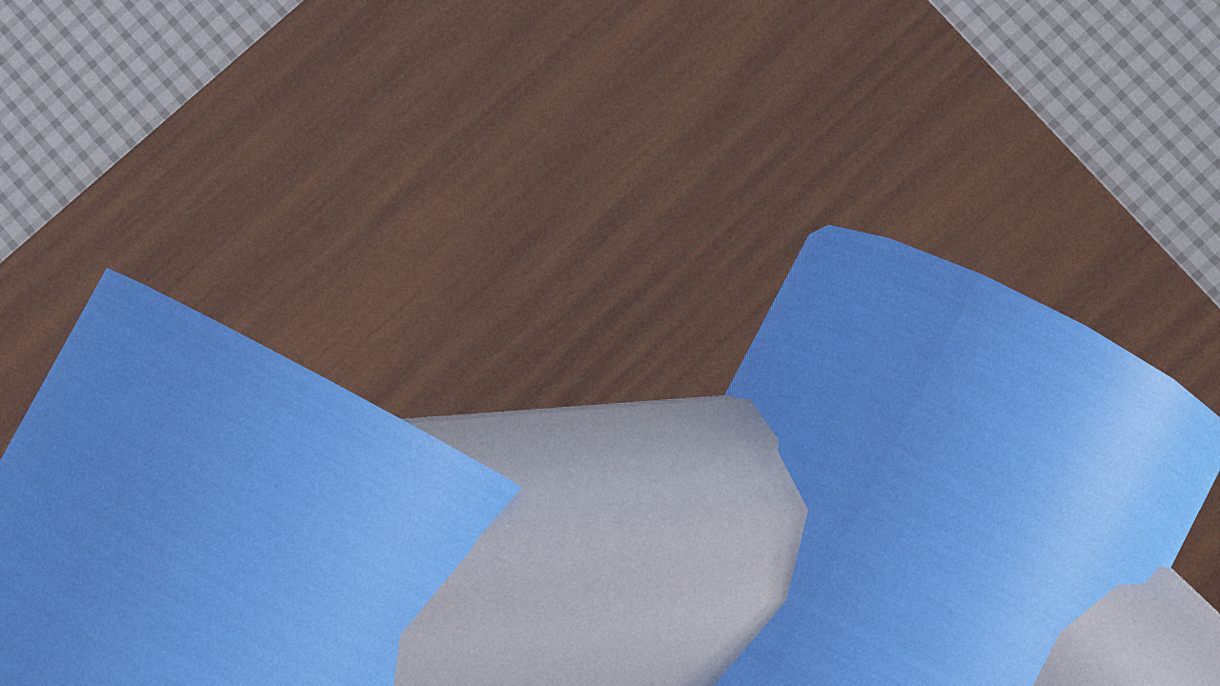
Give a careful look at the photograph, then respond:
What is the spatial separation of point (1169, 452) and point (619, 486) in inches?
4.50

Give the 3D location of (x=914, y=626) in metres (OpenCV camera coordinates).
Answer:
(0.061, 0.056, 0.504)

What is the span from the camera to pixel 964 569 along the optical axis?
0.505m

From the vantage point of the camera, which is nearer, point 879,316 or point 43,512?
point 43,512

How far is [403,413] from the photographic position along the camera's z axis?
3.067 ft

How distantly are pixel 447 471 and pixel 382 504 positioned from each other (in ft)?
0.050

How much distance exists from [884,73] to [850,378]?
1.429ft

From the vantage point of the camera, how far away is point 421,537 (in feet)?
1.609

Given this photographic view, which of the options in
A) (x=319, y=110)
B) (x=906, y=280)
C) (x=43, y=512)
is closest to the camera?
(x=43, y=512)

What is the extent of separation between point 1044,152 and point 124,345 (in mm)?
510

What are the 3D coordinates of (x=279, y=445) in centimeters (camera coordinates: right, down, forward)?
(-6.2, 1.9, 47.7)

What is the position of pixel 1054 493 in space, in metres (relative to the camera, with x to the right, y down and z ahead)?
(0.090, 0.030, 0.510)

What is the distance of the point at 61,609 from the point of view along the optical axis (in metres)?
0.477

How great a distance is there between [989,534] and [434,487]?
0.367 feet

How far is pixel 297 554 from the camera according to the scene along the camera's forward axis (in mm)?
479

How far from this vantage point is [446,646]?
0.496 metres

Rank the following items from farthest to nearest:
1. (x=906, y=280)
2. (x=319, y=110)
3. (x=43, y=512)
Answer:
(x=319, y=110), (x=906, y=280), (x=43, y=512)

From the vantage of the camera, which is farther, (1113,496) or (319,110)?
(319,110)

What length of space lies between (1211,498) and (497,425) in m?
0.451

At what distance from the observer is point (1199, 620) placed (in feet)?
1.741

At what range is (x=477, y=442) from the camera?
51.8 centimetres

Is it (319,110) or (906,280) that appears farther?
(319,110)

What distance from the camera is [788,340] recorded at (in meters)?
0.538
